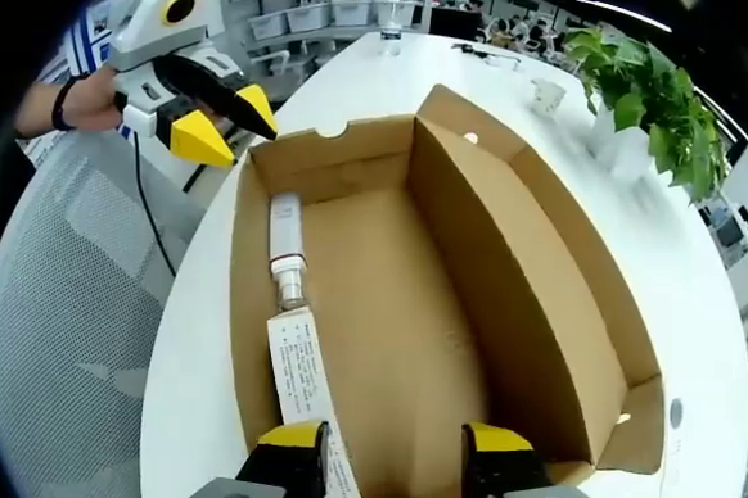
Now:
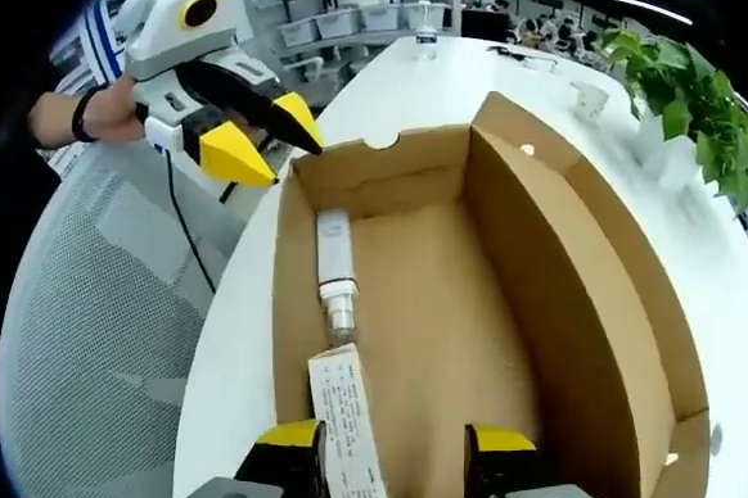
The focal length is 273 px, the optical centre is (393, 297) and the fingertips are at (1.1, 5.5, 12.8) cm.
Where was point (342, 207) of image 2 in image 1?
[294, 191]
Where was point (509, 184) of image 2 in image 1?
[448, 169]
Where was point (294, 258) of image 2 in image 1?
[249, 237]
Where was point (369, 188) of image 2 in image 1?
[320, 173]
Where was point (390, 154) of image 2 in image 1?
[339, 142]
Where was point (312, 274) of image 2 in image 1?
[265, 251]
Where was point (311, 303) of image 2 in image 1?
[263, 278]
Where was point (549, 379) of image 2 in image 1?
[493, 351]
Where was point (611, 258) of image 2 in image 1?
[553, 238]
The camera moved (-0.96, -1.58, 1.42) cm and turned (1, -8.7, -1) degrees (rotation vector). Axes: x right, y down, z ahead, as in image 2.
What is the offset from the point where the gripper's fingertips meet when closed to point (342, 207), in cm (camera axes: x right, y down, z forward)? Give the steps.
In image 1: (294, 191)
Lens distortion: too large to triangulate
Depth ≈ 23.6 cm
Right of the camera ≈ -4.6 cm
Down from the camera ≈ -8.3 cm
Offset = (right, down, depth) - fingertips = (-4.6, -8.3, 23.6) - (1.1, 5.5, 12.8) = (-5.7, -13.8, 10.8) cm
Between the fingers? no
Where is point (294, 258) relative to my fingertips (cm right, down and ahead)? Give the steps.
In image 1: (249, 237)
Lens distortion: too large to triangulate
Depth ≈ 16.8 cm
Right of the camera ≈ -6.4 cm
Down from the camera ≈ -2.5 cm
Offset = (right, down, depth) - fingertips = (-6.4, -2.5, 16.8) - (1.1, 5.5, 12.8) = (-7.5, -8.0, 4.0) cm
Between the fingers? no
